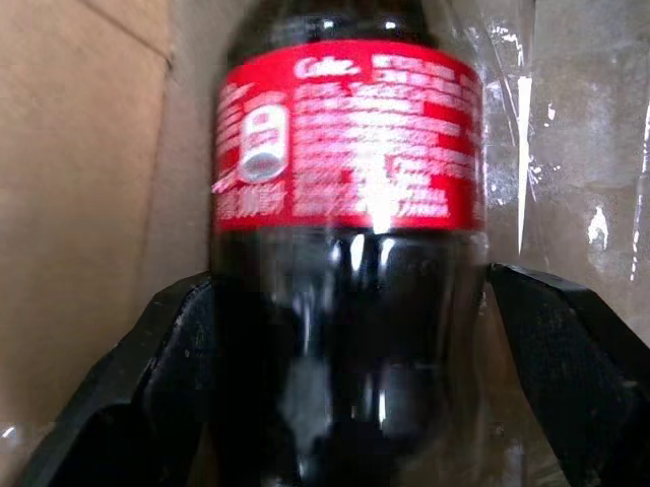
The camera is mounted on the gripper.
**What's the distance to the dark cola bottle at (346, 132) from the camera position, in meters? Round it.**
roughly 0.07 m

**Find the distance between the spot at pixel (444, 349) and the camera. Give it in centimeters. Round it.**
roughly 9 cm

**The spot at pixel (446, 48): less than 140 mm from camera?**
yes

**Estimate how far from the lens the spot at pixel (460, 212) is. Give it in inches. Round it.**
roughly 3 in

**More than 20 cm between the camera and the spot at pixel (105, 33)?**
no

